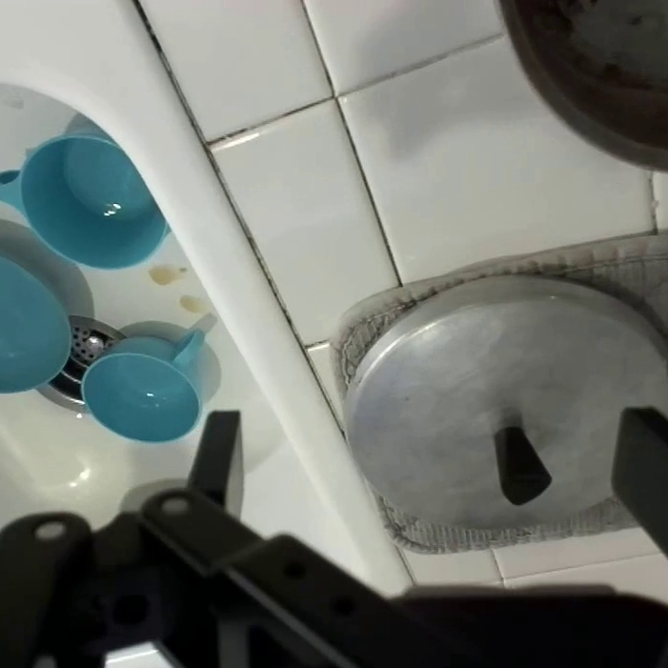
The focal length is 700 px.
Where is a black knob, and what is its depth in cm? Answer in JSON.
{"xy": [520, 467], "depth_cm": 30.5}
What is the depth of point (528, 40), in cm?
20.6
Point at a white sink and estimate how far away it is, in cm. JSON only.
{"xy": [222, 249], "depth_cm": 31.3}
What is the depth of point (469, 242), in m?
0.307
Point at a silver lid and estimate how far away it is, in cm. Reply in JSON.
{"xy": [441, 372], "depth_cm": 31.1}
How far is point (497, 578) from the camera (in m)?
0.454
